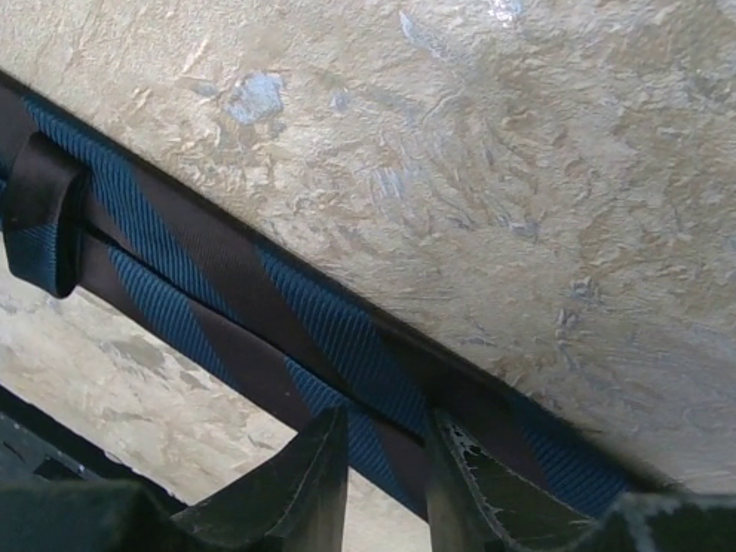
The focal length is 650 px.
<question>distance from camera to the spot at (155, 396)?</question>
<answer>About 22.0 cm.</answer>
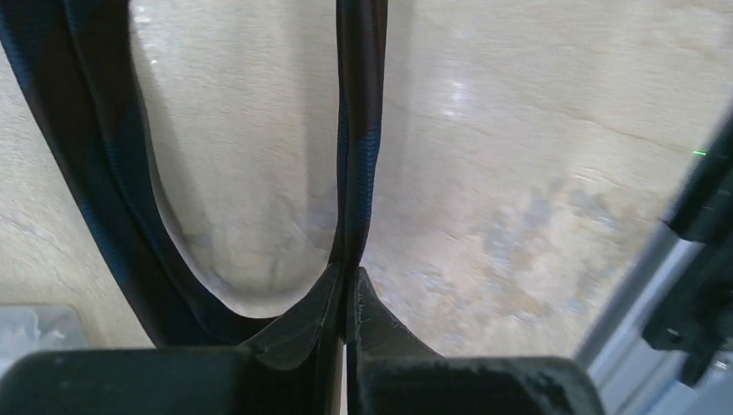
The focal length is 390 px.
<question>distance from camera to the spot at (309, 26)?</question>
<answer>About 11.9 cm.</answer>
